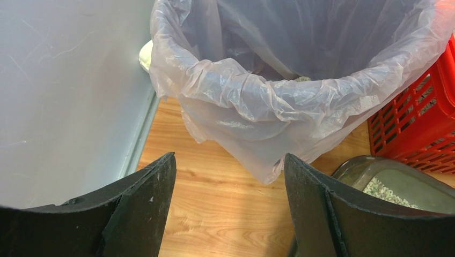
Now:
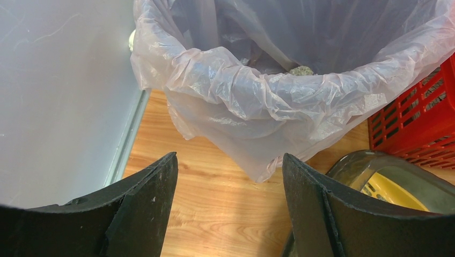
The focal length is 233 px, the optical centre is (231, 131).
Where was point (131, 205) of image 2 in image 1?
on the gripper
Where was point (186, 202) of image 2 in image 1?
[194, 208]
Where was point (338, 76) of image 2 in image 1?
[335, 81]
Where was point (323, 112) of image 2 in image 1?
[323, 112]
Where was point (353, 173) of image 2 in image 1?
[354, 176]
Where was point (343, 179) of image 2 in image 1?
[345, 182]
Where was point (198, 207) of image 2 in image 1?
[205, 213]
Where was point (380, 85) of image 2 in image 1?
[373, 88]
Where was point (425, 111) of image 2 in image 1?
[420, 115]
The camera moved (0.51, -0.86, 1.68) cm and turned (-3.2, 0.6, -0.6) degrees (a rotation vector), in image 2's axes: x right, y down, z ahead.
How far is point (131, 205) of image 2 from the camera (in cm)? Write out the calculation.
Same point in image 1: it moves with the camera, so can't triangulate
Depth: about 7.9 cm
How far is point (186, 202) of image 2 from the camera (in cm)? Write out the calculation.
Same point in image 1: (194, 208)
Lens distortion: small
Without the rotation = (194, 208) rotated by (3.2, -0.6, 0.6) degrees = (191, 194)
Shift in y = 194 - 202 = -8 px, too small to triangulate
Depth: about 39.2 cm
